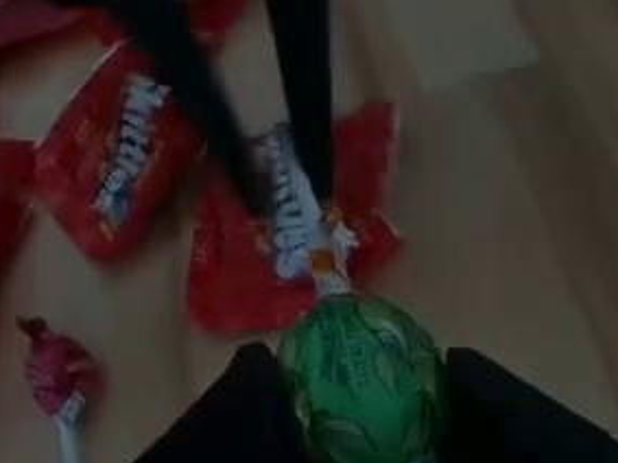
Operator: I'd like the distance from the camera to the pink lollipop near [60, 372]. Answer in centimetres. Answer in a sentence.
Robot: Measured from the camera, the pink lollipop near [60, 372] is 21.1 cm away.
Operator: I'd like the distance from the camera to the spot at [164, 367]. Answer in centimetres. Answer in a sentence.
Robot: Measured from the camera, the spot at [164, 367] is 21.8 cm away.
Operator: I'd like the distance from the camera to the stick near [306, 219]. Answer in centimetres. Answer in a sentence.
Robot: Measured from the camera, the stick near [306, 219] is 21.7 cm away.
